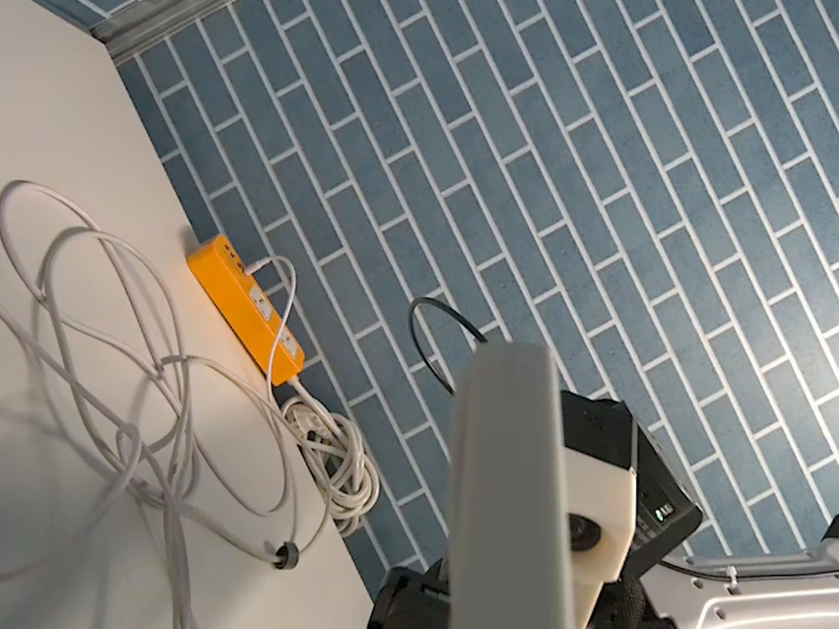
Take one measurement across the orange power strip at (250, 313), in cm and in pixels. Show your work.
Real span ≈ 16.0 cm
Edges: (202, 245), (294, 376)
Span in the image = sqrt((294 - 202)^2 + (376 - 245)^2) = 160 px
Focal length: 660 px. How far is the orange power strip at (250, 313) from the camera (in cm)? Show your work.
Distance = focal length * real span / span in the image = 660 * 16.0 / 160 = 66.0 cm
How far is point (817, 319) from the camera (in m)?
0.772
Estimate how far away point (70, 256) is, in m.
0.467
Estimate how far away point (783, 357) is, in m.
0.772
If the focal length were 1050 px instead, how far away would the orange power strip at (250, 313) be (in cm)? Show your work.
Distance = focal length * real span / span in the image = 1050 * 16.0 / 160 = 105.0 cm
